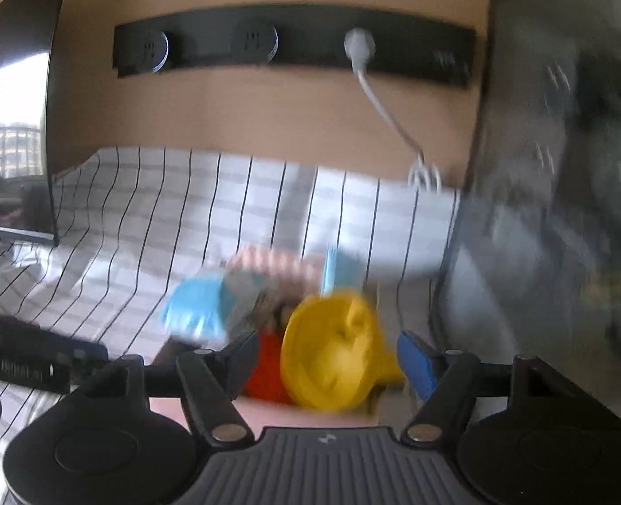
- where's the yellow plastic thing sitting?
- It's in the box on the striped cloth, in among the other items.
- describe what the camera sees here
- A black gripper faces a box of colorful items on a striped cloth, with a black socket strip on the panel behind and dark screen-like panels on either side.
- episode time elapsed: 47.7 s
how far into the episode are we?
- 47.7 s
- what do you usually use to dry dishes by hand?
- a dish towel
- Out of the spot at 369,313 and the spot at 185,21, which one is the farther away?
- The spot at 185,21 is deeper.
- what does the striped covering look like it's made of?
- fabric
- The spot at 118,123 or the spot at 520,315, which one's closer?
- It's the spot at 520,315.
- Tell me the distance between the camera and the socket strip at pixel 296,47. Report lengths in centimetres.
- 31.8 cm from the camera.
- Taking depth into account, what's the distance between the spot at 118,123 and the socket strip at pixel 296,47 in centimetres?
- Around 25.0 cm.
